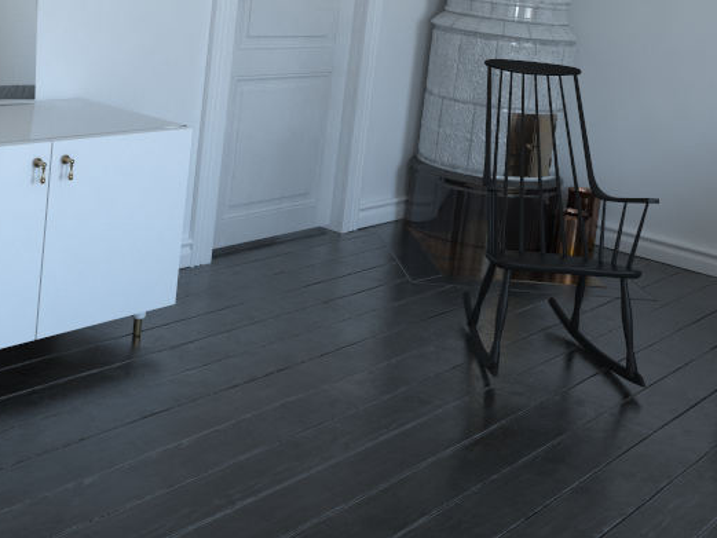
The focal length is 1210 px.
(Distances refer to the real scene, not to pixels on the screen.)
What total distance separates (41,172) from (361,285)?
6.02 feet

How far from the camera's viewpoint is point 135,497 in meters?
3.10

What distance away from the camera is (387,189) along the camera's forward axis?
241 inches

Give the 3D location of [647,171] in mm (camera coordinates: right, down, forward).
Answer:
(1419, -484, 6031)

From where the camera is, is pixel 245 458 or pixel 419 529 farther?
pixel 245 458

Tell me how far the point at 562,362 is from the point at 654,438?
62 centimetres

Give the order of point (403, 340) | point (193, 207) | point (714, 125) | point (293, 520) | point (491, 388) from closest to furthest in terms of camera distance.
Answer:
1. point (293, 520)
2. point (491, 388)
3. point (403, 340)
4. point (193, 207)
5. point (714, 125)

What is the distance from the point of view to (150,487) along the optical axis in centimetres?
316

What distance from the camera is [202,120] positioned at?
4846 mm

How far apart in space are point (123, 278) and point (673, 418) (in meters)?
1.83

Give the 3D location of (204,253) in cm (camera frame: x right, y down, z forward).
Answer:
(-64, -6, 505)

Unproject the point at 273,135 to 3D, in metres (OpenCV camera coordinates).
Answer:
(-0.38, -0.59, 5.35)

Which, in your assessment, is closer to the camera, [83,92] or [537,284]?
[83,92]

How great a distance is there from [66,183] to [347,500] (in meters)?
1.24

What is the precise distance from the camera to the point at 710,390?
439 cm

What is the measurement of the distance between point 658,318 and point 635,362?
0.92 meters

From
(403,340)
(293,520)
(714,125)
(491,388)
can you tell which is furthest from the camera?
(714,125)

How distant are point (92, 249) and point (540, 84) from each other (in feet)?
8.92

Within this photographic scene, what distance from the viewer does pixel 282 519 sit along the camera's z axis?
310cm

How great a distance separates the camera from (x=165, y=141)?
391cm

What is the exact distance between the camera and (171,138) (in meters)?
3.93

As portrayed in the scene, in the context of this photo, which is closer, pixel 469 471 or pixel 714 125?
pixel 469 471

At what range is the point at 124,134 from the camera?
376cm
